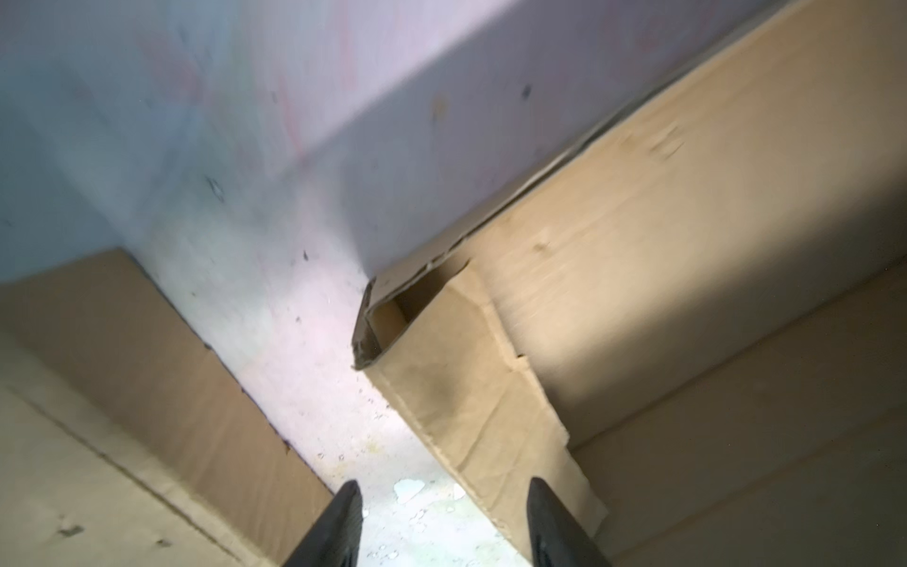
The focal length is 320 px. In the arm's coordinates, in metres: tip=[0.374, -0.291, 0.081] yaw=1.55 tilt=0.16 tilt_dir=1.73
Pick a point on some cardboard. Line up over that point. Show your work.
Cardboard: pixel (89, 315)
Going straight down, the gripper lands at: (432, 459)
Offset right in the picture ≈ -0.103 m
Offset up in the picture ≈ 0.043 m
Picture right, in the arm's axes = (cos(yaw), sin(yaw)) = (cos(1.55), sin(1.55)) = (0.021, 1.000)
Picture up, in the arm's axes = (-sin(yaw), cos(yaw)) = (-1.000, 0.021)
Move = offset right × picture right + offset up × picture up = -0.103 × (0.021, 1.000) + 0.043 × (-1.000, 0.021) = (-0.045, -0.102) m
Goal = tip + move = (0.374, -0.291) + (-0.045, -0.102) = (0.329, -0.393) m
Distance to move = √((-0.045)² + (-0.102)²) = 0.111 m
Already lined up (within 0.02 m)? 0.111 ≥ 0.02, so no
